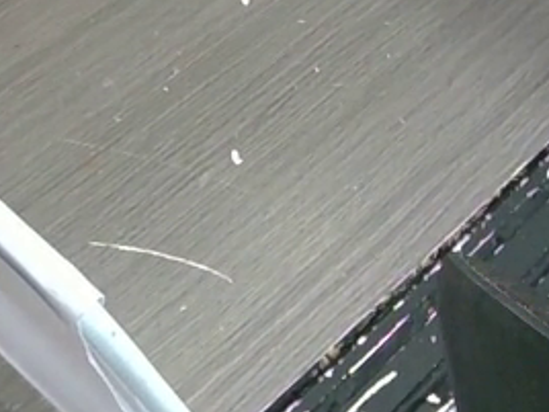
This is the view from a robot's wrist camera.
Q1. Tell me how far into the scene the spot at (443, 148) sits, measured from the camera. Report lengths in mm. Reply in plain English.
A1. Roughly 498 mm.

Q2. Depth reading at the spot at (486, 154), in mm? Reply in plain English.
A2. 504 mm from the camera.

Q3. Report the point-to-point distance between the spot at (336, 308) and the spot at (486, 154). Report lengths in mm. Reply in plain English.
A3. Somewhere around 141 mm.

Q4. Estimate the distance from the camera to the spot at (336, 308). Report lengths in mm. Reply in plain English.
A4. It's about 450 mm away.

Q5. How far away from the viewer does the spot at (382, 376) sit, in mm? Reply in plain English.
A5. Estimated at 446 mm.

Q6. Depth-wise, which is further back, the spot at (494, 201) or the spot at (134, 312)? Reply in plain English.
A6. The spot at (494, 201) sits farther back.

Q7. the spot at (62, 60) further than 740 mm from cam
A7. No

